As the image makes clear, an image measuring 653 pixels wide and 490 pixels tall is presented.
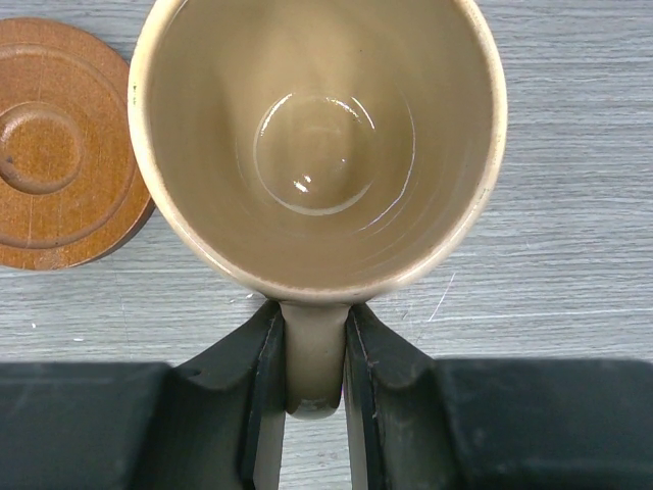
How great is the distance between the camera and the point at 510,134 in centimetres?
19.7

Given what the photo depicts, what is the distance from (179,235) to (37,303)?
143mm

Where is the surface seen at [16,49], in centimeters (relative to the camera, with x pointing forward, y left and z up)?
(17.3, 13.2, 8.7)

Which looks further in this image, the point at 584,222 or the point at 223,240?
the point at 584,222

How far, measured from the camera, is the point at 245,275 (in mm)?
94

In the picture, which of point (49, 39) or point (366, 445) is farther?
point (49, 39)

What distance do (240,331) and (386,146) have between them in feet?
0.30

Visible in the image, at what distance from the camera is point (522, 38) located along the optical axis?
0.20 meters

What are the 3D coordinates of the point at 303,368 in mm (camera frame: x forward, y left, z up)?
(112, 5, -33)

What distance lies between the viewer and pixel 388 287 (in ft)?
0.32

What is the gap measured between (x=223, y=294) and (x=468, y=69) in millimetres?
142

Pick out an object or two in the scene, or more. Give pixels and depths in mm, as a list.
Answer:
- tan-beige mug [317, 133]: 163 mm

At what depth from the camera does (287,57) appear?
0.14 m

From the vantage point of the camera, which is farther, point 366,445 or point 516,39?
point 516,39

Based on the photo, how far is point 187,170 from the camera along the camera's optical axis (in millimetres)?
106

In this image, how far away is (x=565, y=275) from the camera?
0.20 metres

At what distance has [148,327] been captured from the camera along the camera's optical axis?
0.632 feet

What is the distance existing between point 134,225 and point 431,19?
0.14 m
